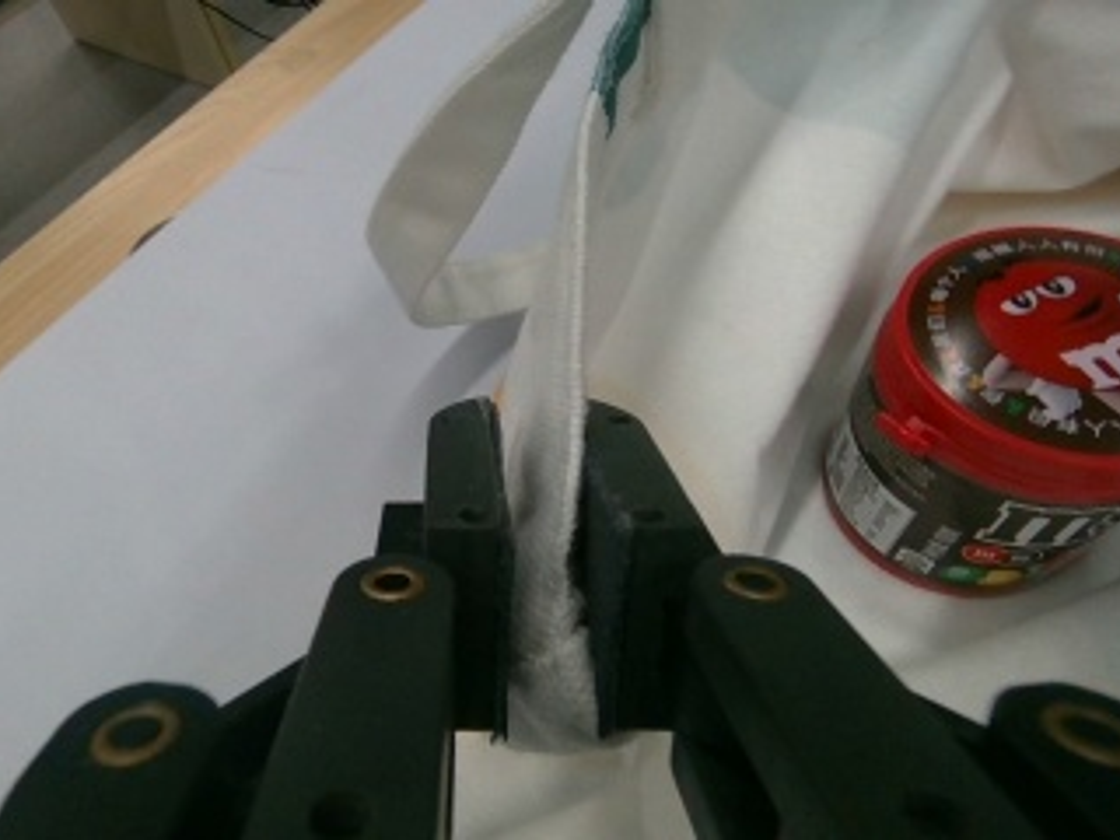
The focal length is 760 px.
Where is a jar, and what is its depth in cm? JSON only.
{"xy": [1013, 411], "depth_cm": 15.0}
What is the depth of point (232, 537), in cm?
25.2
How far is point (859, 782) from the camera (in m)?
0.05
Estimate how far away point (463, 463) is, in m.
0.10
